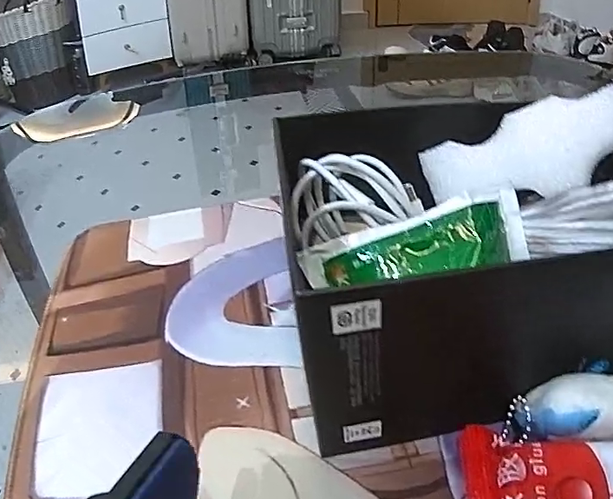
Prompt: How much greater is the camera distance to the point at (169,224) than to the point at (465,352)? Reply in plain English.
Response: By about 155 millimeters.

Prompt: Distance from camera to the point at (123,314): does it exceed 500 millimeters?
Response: no

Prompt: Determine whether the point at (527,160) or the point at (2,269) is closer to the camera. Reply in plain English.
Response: The point at (527,160) is closer to the camera.

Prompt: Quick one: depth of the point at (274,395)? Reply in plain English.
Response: Looks like 199 millimeters.

